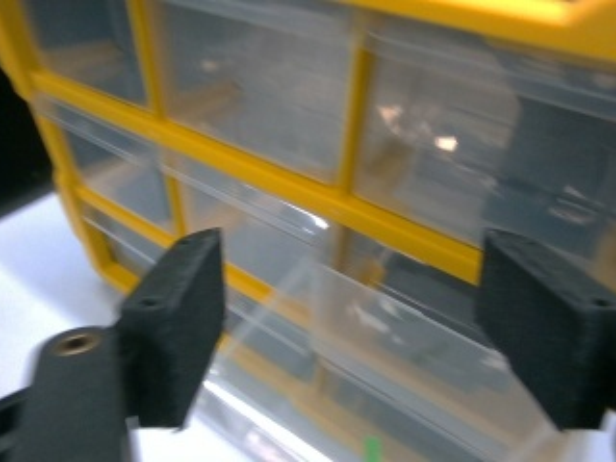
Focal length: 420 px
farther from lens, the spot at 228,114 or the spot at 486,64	the spot at 228,114
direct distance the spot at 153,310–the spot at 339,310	13.8 centimetres
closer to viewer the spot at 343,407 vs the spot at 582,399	the spot at 582,399
